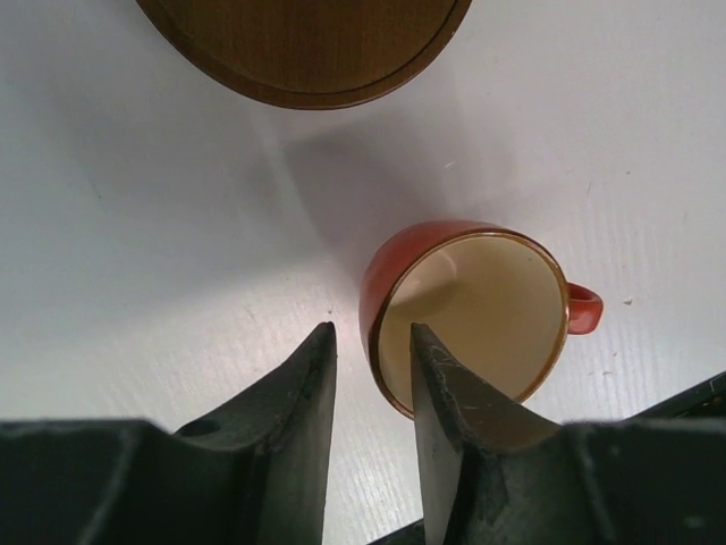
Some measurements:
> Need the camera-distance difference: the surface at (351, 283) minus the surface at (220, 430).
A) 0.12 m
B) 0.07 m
A)
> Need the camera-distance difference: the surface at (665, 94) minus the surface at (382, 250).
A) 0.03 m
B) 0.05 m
A)
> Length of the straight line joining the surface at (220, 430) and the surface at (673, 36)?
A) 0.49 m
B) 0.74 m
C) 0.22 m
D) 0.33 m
C)
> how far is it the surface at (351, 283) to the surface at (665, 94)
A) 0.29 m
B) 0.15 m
B)
